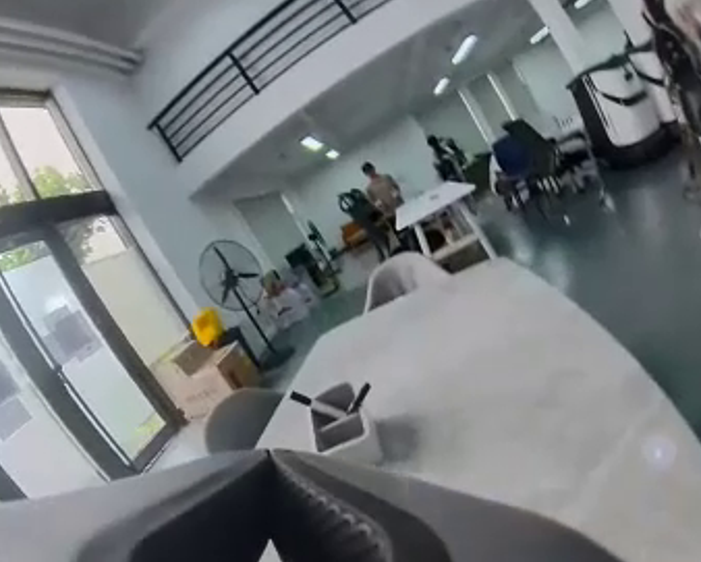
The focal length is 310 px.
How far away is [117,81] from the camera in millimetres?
3449

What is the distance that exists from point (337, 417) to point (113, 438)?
8.502 ft

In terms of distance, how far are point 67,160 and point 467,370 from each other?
4401mm

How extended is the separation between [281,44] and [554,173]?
3.30 m

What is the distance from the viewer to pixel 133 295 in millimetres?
2814

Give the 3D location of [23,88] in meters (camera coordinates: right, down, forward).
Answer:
(-3.715, -2.485, 2.149)

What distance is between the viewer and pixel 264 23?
3.18m

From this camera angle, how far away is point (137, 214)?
299.0 cm

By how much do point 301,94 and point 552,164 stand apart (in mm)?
2667

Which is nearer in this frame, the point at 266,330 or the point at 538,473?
the point at 538,473

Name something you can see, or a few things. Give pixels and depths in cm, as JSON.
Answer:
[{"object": "container", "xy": [339, 424], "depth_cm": 45.7}]

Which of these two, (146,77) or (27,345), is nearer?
(27,345)

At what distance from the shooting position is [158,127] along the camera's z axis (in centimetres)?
378.2

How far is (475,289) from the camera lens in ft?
2.50

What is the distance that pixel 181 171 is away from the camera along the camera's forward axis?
3839 millimetres

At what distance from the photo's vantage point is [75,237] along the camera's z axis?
238.1 cm

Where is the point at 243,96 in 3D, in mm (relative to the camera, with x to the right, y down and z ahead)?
(-1283, -2436, 3602)

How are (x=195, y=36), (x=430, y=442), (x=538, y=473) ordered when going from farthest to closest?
(x=195, y=36)
(x=430, y=442)
(x=538, y=473)
